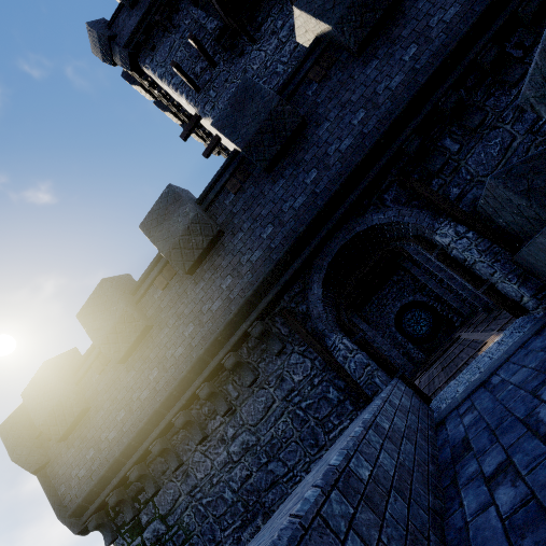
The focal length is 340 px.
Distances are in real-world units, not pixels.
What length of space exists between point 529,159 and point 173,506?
10.0m

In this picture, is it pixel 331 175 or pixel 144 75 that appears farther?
pixel 144 75

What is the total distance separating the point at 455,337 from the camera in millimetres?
19117

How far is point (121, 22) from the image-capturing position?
725 inches

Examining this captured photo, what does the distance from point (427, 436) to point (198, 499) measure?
5.99m

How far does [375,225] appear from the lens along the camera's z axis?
7273 mm

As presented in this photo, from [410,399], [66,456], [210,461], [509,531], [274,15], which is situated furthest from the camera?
[274,15]

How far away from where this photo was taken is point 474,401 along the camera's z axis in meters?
5.06

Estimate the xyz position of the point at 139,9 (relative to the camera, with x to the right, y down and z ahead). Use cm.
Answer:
(-647, -1273, 1797)

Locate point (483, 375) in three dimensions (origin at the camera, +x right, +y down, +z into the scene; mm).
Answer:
(3676, 1798, 5821)

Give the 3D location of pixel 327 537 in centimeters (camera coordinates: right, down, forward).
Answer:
(28, 137, 167)

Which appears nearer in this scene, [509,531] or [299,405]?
[509,531]

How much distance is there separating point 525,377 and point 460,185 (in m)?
4.00

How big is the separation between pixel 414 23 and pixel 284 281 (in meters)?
5.75

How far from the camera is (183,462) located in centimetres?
826

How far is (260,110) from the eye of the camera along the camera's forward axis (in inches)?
305

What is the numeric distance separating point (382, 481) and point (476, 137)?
6.70 meters

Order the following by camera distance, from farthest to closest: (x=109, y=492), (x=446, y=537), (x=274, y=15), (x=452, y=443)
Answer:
(x=274, y=15), (x=109, y=492), (x=452, y=443), (x=446, y=537)

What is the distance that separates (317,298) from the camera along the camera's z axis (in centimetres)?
747

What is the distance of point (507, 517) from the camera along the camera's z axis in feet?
7.01

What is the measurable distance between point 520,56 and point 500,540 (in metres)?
8.09

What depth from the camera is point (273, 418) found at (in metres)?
7.52

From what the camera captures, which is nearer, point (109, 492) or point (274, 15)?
point (109, 492)
